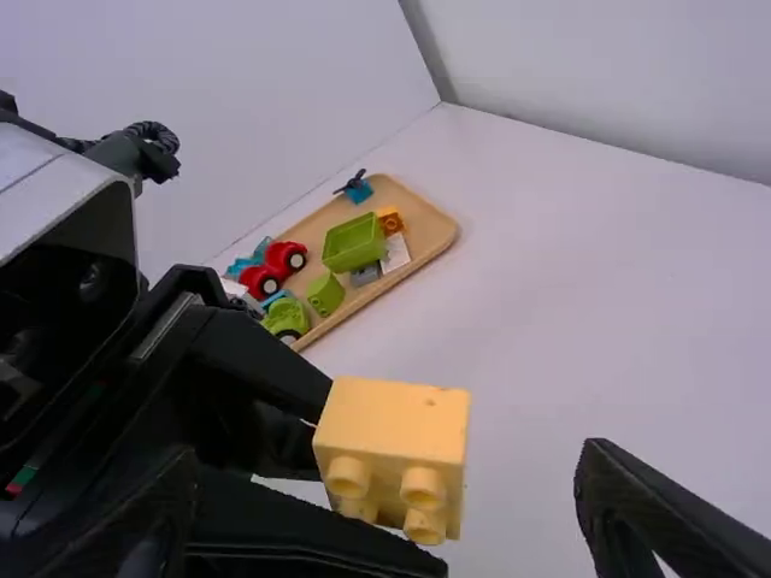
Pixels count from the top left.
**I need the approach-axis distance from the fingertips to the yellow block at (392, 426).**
Roughly 1.0 centimetres ahead of the tips.

